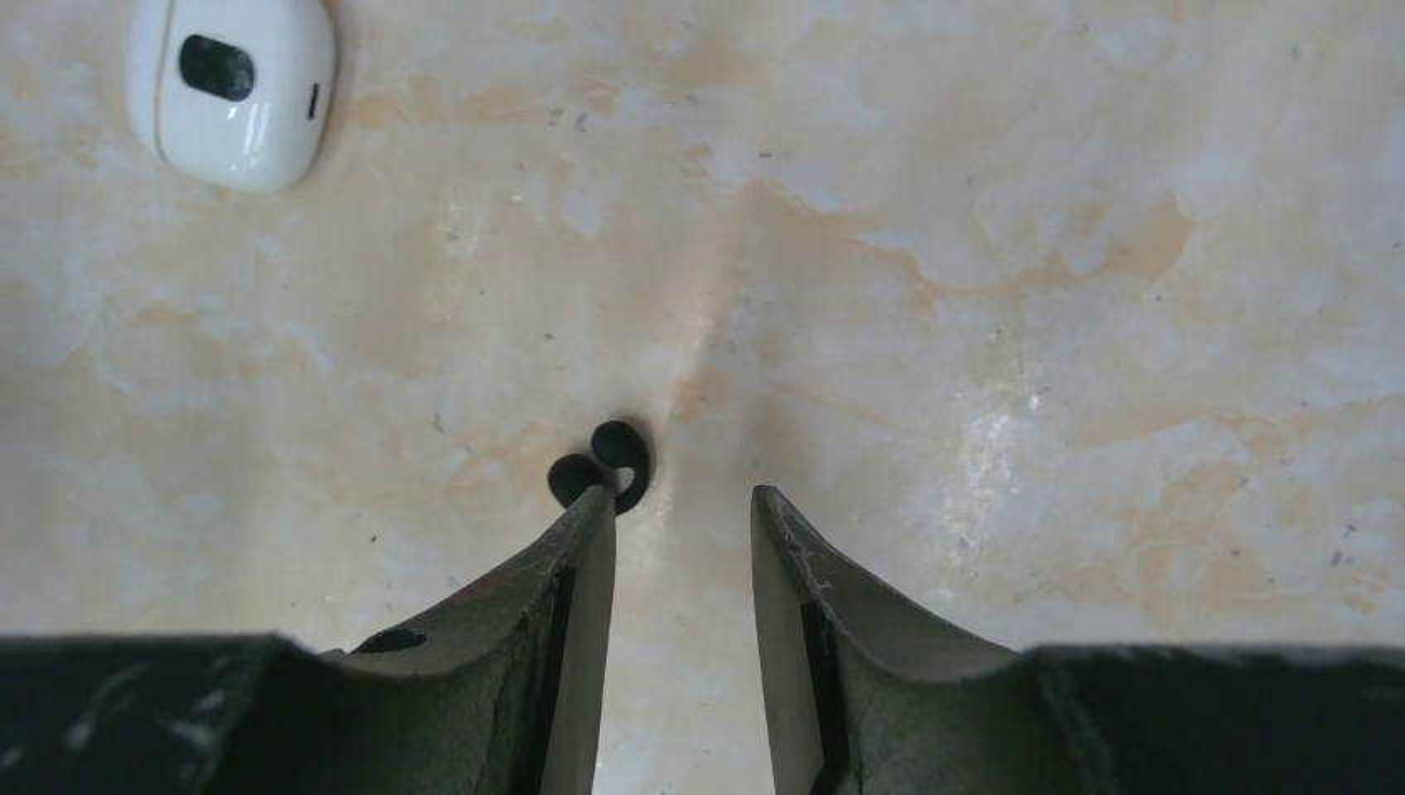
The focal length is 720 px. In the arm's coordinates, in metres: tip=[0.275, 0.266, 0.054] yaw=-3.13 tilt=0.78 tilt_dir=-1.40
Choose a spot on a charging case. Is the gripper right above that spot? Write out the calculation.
Charging case: pixel (231, 65)
Going straight down, the gripper lands at: (708, 465)
Error right in the picture ≈ -0.109 m
Error up in the picture ≈ 0.095 m
Picture right, in the arm's axes = (cos(yaw), sin(yaw)) = (cos(-3.13), sin(-3.13)) = (-1.000, -0.012)
Picture up, in the arm's axes = (-sin(yaw), cos(yaw)) = (0.012, -1.000)
Move = error right × picture right + error up × picture up = -0.109 × (-1.000, -0.012) + 0.095 × (0.012, -1.000) = (0.110, -0.094) m
New position = tip + move = (0.275, 0.266) + (0.110, -0.094) = (0.385, 0.172) m
Length of the move = √(0.110² + (-0.094)²) = 0.145 m
Lined up (within 0.02 m)? 0.145 ≥ 0.02, so no
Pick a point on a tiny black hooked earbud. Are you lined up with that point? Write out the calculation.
Tiny black hooked earbud: pixel (617, 443)
Going straight down, the gripper lands at: (708, 465)
Error right in the picture ≈ -0.024 m
Error up in the picture ≈ 0.006 m
Picture right, in the arm's axes = (cos(yaw), sin(yaw)) = (cos(-3.13), sin(-3.13)) = (-1.000, -0.012)
Picture up, in the arm's axes = (-sin(yaw), cos(yaw)) = (0.012, -1.000)
Move = error right × picture right + error up × picture up = -0.024 × (-1.000, -0.012) + 0.006 × (0.012, -1.000) = (0.024, -0.006) m
New position = tip + move = (0.275, 0.266) + (0.024, -0.006) = (0.299, 0.260) m
Length of the move = √(0.024² + (-0.006)²) = 0.025 m
Lined up (within 0.02 m)? 0.025 ≥ 0.02, so no
